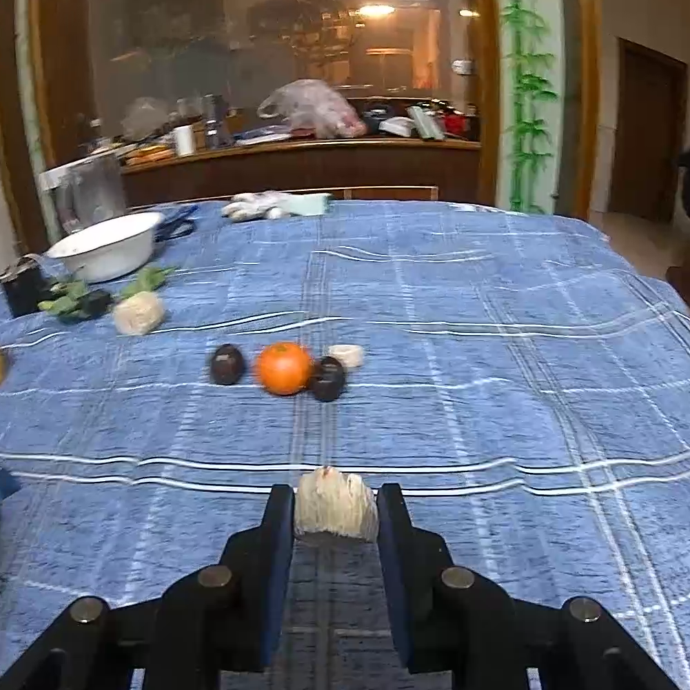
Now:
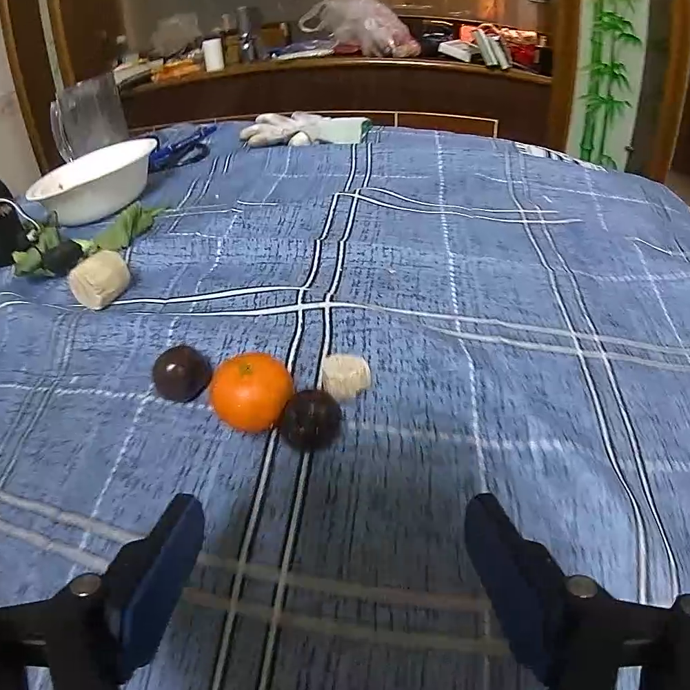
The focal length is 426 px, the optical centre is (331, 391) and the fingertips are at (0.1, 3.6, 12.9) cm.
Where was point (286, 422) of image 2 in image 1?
[312, 384]
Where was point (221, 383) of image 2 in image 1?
[264, 360]
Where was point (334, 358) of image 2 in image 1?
[336, 346]
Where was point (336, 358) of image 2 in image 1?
[337, 346]
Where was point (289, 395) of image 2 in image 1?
[312, 366]
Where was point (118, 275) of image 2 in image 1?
[156, 310]
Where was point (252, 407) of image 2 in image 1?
[289, 371]
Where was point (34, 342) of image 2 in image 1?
[87, 359]
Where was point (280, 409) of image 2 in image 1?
[307, 374]
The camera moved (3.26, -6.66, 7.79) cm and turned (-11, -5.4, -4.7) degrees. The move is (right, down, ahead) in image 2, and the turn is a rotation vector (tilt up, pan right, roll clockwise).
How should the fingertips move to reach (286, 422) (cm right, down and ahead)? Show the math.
Same point in image 1: (312, 384)
Lens distortion: small
Without the rotation = (312, 384) rotated by (11, 5.4, 4.7) degrees = (356, 301)
Parallax in y = 301 − 422 = -121 px
Pixels from centre = 301 − 391 = -90 px
Depth = (focal length × move down − pixels from centre × move ahead) ÷ parallax = (426 × (-6.66) − (-90) × 7.79) ÷ (-121) = (-2837.16 − (-701.1)) ÷ (-121) = -2136.06 ÷ (-121) = 17.7 cm
Right of the camera = (x − centre x) × depth ÷ focal length = (286 − 331) × 17.7 ÷ 426 = -1.9 cm
Down from the camera = (y − centre y) × depth ÷ focal length = (422 − 391) × 17.7 ÷ 426 = 1.3 cm
Offset = (right, down, depth) − fingertips = (-1.9, 1.3, 17.7) − (0.1, 3.6, 12.9) = (-2.0, -2.3, 4.8) cm
If I closed now, would that point be between the fingertips? no
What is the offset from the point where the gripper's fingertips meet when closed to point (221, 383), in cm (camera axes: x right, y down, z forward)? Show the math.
Same point in image 1: (264, 360)
Lens distortion: small
Without the rotation = (264, 360) rotated by (11, 5.4, 4.7) degrees = (309, 272)
Parallax in y = 272 − 383 = -111 px
Pixels from centre = 272 − 391 = -119 px
Depth = (focal length × move down − pixels from centre × move ahead) ÷ parallax = (426 × (-6.66) − (-119) × 7.79) ÷ (-111) = (-2837.16 − (-927.01)) ÷ (-111) = -1910.15 ÷ (-111) = 17.2 cm
Right of the camera = (x − centre x) × depth ÷ focal length = (221 − 331) × 17.2 ÷ 426 = -4.4 cm
Down from the camera = (y − centre y) × depth ÷ focal length = (383 − 391) × 17.2 ÷ 426 = -0.3 cm
Offset = (right, down, depth) − fingertips = (-4.4, -0.3, 17.2) − (0.1, 3.6, 12.9) = (-4.5, -3.9, 4.3) cm
If I closed now, would that point be between the fingertips? no
